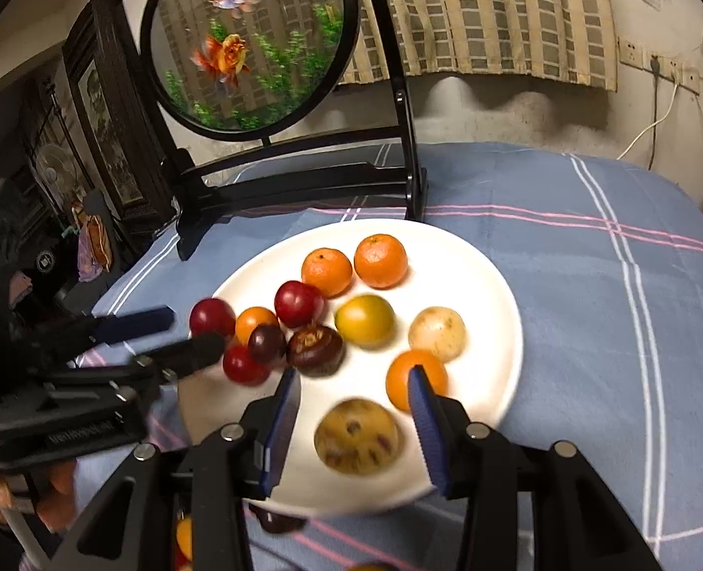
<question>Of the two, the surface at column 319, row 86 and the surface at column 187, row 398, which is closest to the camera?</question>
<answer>the surface at column 187, row 398</answer>
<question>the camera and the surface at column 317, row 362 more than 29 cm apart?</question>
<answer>nope</answer>
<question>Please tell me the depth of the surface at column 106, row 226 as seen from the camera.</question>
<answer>about 139.8 cm</answer>
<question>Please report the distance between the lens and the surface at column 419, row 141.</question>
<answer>about 90.4 cm</answer>
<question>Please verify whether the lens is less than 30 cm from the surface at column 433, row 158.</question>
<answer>nope</answer>
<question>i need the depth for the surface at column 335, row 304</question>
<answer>about 26.2 cm</answer>
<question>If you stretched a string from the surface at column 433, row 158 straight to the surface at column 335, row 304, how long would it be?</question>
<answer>about 30.1 cm</answer>
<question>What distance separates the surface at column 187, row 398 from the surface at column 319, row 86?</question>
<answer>about 31.6 cm</answer>
